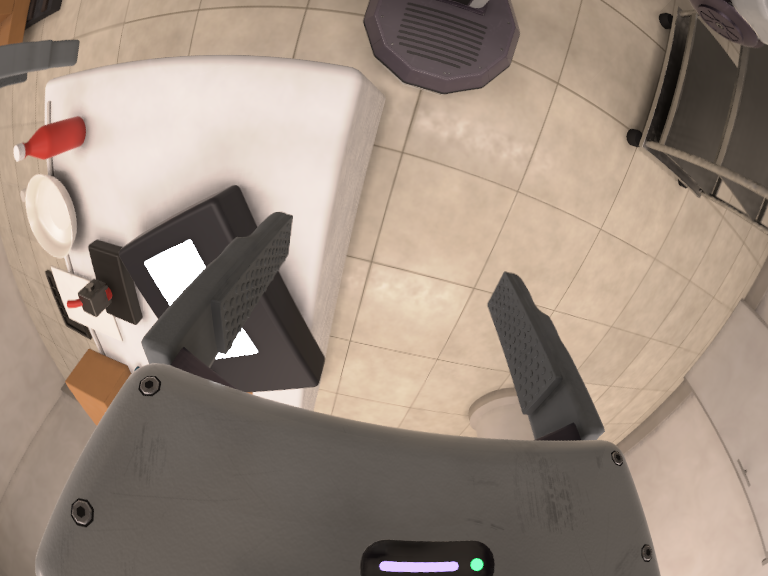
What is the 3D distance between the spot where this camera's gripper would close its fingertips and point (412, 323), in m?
1.58

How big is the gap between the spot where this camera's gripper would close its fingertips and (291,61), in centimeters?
41.8

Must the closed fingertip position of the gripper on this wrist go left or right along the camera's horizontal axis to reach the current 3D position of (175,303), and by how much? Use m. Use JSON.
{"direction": "left", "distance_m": 0.063}

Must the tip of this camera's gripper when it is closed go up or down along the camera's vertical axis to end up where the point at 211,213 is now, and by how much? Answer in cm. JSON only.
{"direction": "up", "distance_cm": 9.9}

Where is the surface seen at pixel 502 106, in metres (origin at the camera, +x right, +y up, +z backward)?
(0.494, 0.757, -1.059)

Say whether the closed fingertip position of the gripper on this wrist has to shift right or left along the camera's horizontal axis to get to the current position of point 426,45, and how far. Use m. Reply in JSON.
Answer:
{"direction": "right", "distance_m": 0.130}

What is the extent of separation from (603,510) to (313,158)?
495mm

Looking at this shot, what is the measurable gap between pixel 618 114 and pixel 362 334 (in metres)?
1.82

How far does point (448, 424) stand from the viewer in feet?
7.45

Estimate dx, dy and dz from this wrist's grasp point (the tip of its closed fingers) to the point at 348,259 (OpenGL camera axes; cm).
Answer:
(-18.1, 12.8, -135.4)

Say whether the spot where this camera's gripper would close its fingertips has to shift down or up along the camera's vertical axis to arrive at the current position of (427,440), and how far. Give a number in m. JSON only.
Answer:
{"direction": "down", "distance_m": 0.038}

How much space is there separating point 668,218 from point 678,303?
2.633 feet

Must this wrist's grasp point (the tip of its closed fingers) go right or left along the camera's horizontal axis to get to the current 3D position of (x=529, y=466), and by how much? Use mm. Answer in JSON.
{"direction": "right", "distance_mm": 20}

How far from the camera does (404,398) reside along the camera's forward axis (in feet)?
6.85

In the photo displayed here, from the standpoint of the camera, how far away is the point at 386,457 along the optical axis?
4.2 cm

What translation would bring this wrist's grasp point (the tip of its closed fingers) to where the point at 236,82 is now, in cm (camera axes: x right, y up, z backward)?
(-23.8, 31.1, -22.2)

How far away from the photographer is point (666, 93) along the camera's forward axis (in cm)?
75.5

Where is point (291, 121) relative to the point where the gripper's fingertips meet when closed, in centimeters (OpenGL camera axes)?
(-14.8, 24.2, -26.1)

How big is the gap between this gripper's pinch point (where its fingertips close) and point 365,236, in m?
1.31

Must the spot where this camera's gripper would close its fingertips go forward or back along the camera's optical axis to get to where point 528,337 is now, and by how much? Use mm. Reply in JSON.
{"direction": "back", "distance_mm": 36}
